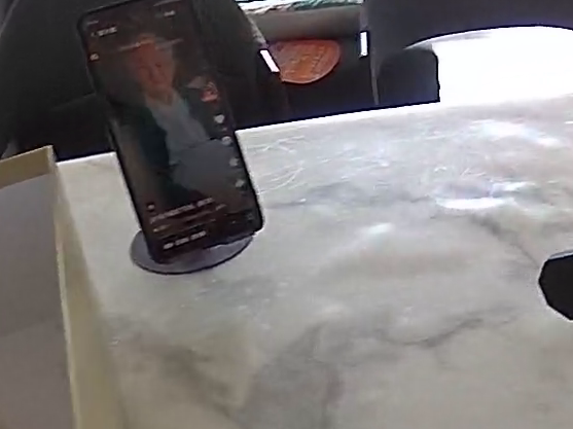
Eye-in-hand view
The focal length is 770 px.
Depth reading at the round stand?
=> ~511 mm
Could you tell me the width of the phone?
=> ~76 mm
